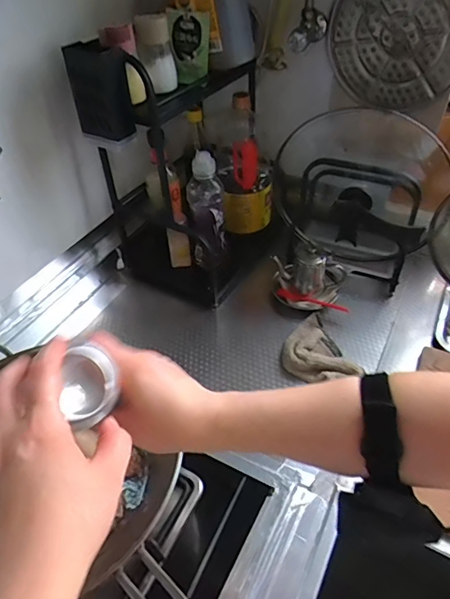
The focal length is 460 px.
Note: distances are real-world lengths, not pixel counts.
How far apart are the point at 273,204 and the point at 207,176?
0.212m

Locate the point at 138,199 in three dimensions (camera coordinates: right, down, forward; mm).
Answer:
(-177, -205, 945)

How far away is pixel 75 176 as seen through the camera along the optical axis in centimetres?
84.6

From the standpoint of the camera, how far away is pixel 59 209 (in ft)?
2.863

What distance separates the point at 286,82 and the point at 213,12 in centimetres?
23.0

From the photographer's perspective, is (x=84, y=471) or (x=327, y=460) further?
(x=327, y=460)

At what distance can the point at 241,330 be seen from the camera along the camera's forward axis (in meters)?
0.910

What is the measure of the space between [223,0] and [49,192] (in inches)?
17.27

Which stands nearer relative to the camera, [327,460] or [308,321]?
[327,460]

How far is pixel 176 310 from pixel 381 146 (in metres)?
0.592

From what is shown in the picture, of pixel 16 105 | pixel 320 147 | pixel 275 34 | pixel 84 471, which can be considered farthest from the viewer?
pixel 320 147

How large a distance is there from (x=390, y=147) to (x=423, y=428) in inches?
32.78

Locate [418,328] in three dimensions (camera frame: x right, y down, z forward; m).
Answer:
(0.377, 0.056, 0.901)

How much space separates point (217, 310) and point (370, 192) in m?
0.443

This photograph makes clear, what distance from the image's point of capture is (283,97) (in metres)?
0.922

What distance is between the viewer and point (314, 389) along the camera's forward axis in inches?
13.95

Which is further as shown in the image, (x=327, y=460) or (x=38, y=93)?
(x=38, y=93)

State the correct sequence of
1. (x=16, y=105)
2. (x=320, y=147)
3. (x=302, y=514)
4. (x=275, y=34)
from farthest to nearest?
1. (x=320, y=147)
2. (x=275, y=34)
3. (x=16, y=105)
4. (x=302, y=514)

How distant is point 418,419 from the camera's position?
33.1cm

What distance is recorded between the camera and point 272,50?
34.17 inches

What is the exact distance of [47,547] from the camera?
9.14 inches

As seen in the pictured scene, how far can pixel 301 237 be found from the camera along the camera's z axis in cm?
100.4

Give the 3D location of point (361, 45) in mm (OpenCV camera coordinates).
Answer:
(248, -459, 815)
